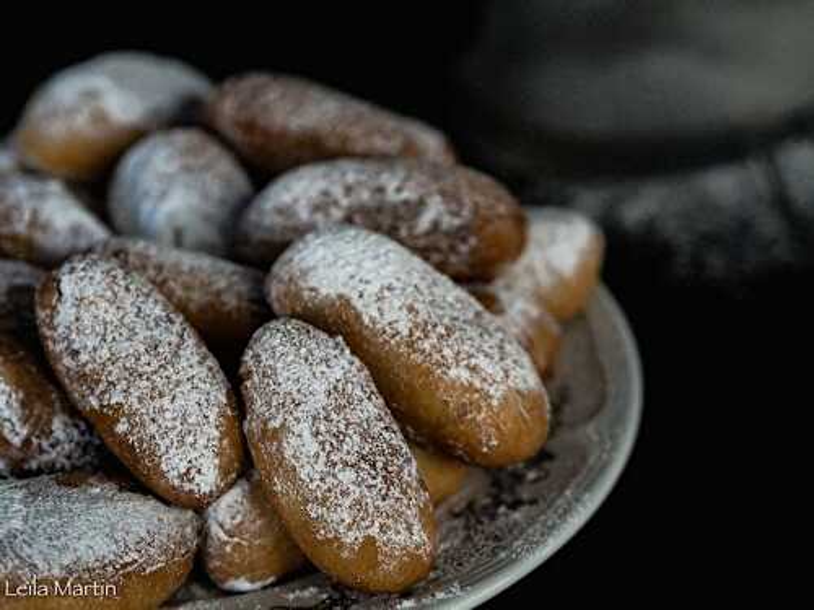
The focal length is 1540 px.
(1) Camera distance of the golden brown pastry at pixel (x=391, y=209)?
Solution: 447 millimetres
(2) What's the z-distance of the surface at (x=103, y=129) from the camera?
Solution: 508 millimetres
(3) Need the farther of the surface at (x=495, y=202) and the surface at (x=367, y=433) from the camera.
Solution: the surface at (x=495, y=202)
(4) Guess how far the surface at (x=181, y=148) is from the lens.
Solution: 490 millimetres
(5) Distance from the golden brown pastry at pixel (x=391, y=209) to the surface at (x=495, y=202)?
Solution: 32 millimetres
